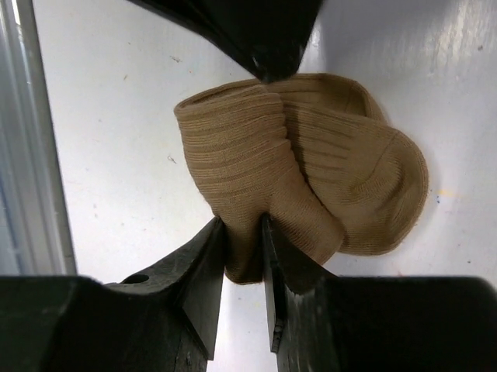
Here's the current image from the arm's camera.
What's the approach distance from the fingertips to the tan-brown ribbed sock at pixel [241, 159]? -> ~0.6 cm
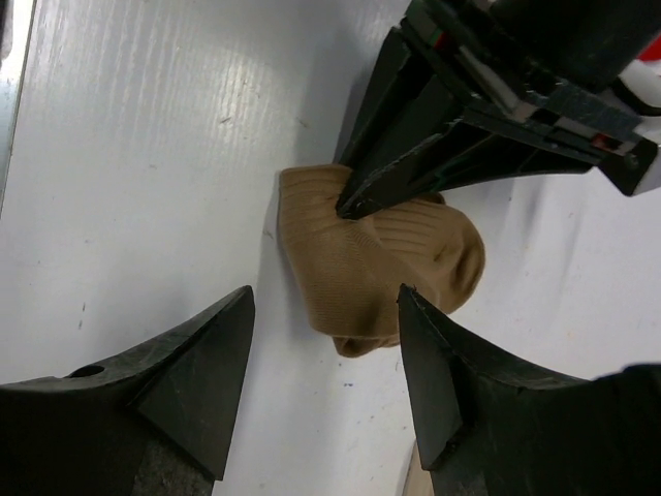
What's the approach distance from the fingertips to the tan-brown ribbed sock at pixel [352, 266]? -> ~3.8 cm
